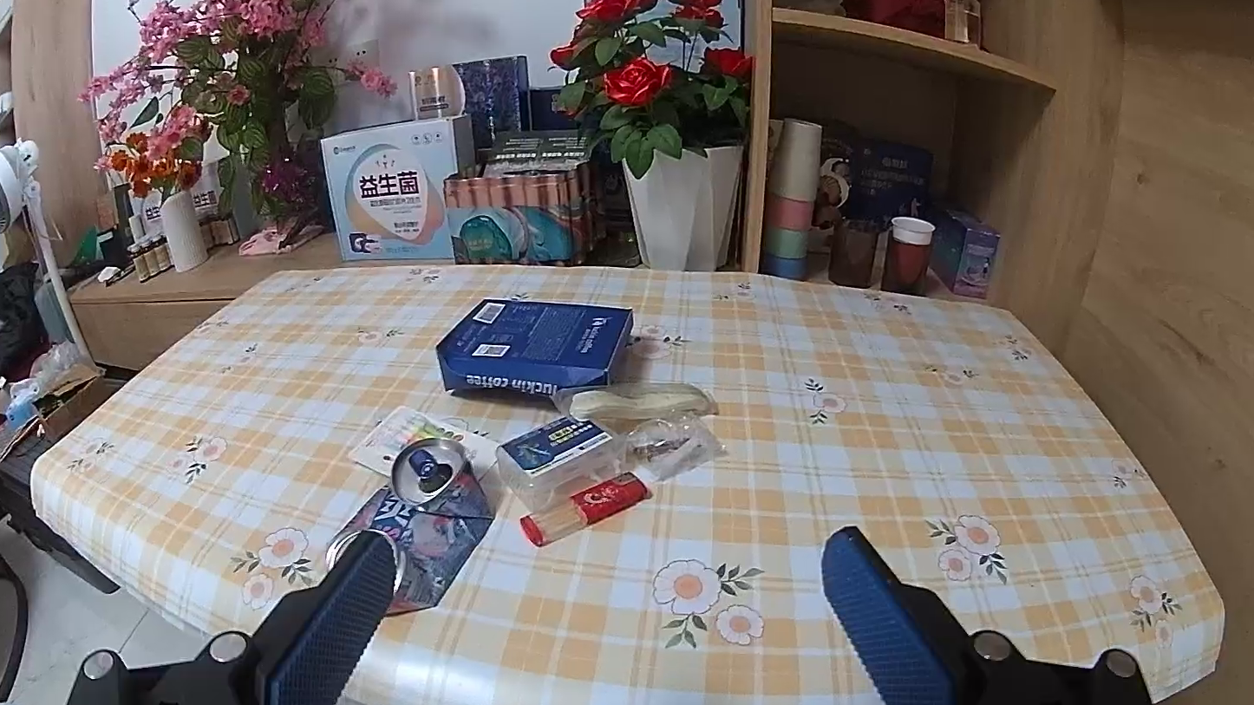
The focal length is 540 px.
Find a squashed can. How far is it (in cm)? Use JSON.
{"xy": [434, 475], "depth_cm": 32.5}
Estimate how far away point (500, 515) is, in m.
0.340
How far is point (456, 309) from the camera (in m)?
0.610
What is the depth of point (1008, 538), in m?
0.294
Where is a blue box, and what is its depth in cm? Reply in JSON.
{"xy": [506, 346], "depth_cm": 45.2}
